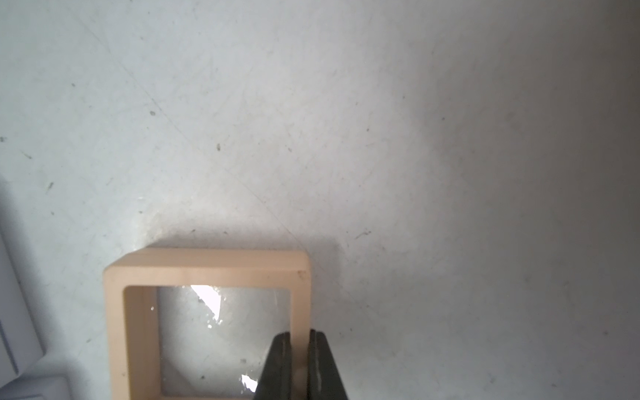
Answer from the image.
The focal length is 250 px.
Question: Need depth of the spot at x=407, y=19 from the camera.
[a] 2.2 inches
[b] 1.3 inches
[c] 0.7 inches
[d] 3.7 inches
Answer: [d] 3.7 inches

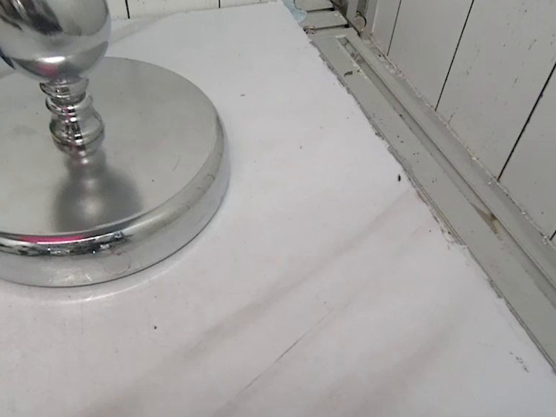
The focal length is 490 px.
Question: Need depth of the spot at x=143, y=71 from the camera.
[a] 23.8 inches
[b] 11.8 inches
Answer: [b] 11.8 inches

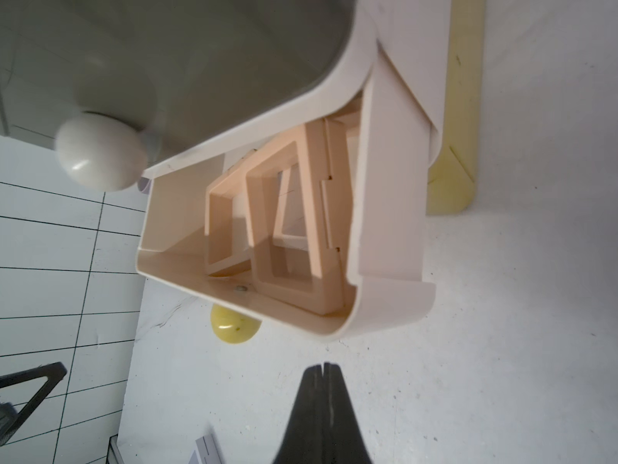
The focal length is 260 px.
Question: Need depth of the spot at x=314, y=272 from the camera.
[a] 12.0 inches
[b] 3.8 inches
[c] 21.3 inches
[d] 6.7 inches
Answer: [b] 3.8 inches

